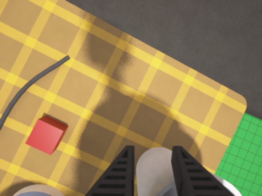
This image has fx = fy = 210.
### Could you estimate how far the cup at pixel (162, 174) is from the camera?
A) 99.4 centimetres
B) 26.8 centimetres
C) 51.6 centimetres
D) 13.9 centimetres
D

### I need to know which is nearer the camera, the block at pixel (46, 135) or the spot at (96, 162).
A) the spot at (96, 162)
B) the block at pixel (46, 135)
B

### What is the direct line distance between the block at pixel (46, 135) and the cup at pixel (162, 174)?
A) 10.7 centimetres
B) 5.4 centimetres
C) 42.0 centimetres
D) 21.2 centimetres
A

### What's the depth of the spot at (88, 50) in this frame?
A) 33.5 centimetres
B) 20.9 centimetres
B

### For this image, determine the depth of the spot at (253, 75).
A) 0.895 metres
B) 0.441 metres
A

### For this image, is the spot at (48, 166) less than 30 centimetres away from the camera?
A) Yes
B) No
A

